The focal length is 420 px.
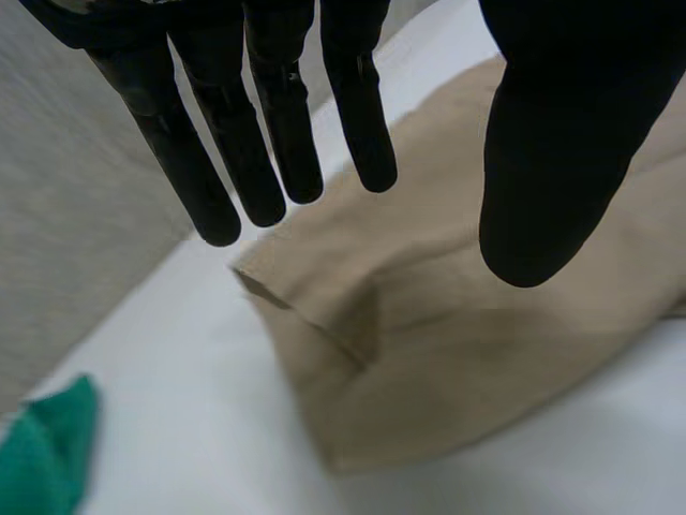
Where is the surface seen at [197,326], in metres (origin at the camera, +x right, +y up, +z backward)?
(-0.115, -0.052, -0.331)

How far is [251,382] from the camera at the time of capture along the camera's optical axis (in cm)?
23.7

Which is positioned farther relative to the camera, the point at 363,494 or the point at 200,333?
the point at 200,333

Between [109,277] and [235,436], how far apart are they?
37.7 cm

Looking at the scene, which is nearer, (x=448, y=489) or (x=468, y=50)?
(x=448, y=489)

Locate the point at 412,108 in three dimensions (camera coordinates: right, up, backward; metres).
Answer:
(0.067, 0.149, -0.412)

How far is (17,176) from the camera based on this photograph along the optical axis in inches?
17.48

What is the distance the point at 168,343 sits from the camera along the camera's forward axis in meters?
0.339

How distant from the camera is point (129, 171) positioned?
1.688ft

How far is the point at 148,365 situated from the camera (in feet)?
1.087

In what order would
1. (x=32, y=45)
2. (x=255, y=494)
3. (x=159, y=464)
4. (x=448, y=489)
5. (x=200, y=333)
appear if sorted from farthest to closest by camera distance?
(x=32, y=45), (x=200, y=333), (x=159, y=464), (x=255, y=494), (x=448, y=489)

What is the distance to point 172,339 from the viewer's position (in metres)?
0.342

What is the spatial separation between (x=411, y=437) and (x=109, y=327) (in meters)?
0.419

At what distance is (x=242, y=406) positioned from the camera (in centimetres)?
22.6

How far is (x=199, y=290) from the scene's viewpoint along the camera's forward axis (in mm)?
388

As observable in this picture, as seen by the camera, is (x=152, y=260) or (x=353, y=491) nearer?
(x=353, y=491)

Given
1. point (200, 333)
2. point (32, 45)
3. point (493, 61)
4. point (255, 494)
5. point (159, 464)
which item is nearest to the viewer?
point (255, 494)

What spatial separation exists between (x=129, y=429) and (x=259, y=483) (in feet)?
0.456

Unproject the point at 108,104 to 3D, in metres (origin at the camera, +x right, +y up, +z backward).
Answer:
(-0.280, 0.187, -0.497)

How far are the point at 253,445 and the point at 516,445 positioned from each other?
12.0cm

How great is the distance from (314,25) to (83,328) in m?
0.566

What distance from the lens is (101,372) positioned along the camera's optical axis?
0.381 metres

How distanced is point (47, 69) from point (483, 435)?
0.557m
